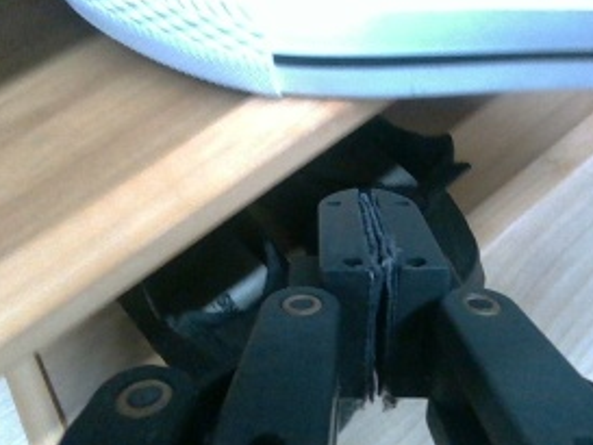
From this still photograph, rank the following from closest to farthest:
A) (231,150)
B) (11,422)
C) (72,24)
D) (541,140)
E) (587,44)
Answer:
(587,44), (231,150), (72,24), (11,422), (541,140)

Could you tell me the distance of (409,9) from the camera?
0.094 m

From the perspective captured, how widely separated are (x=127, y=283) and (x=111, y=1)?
73mm

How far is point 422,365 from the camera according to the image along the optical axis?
0.077m

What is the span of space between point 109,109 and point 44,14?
0.063 metres

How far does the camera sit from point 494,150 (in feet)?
1.054

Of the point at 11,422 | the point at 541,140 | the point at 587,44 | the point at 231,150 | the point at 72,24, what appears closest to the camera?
the point at 587,44

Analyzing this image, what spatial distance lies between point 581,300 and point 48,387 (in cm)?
31.7

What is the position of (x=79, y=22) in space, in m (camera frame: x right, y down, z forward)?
(-0.073, -0.067, 0.161)

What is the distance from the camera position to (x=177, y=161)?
0.114 meters

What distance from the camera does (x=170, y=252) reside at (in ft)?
0.359

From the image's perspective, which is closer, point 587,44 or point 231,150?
point 587,44

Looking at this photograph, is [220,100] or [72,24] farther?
[72,24]

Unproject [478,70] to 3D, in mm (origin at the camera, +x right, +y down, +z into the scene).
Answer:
(40, -33, 100)

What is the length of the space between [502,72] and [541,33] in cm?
1.1

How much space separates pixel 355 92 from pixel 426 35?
0.021 metres

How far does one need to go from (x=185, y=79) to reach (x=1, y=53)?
0.239ft

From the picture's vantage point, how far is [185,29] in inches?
4.54

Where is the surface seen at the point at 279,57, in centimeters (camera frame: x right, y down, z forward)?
(-0.4, -3.8, 10.9)

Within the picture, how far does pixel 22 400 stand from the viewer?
28.7cm

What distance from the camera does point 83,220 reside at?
11.0 cm

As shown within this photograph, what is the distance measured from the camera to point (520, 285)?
0.901 feet

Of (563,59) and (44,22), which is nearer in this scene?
(563,59)
